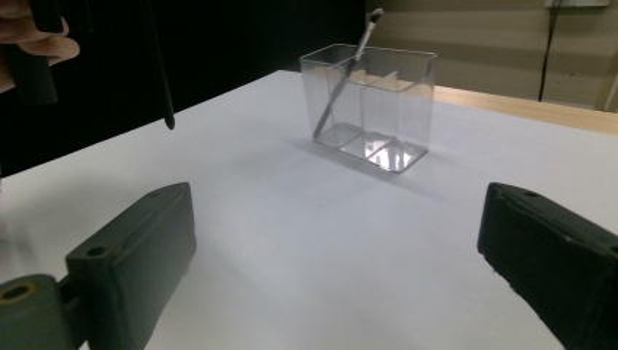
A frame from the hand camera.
From the viewpoint, the spot at column 483, row 111 is farther than the spot at column 318, row 183 by approximately 71 millimeters.
The depth at the spot at column 219, row 258 is 252 millimeters.
From where the picture was taken, the spot at column 407, row 35 is about 1490 millimeters away.
As the crow flies, the spot at column 219, row 258 to the spot at column 247, row 261 is 24 millimeters.
The nearer to the camera, of the spot at column 483, row 67 and the spot at column 247, row 261, is the spot at column 247, row 261.
The spot at column 490, row 231 has a depth from the camera of 86 millimeters.
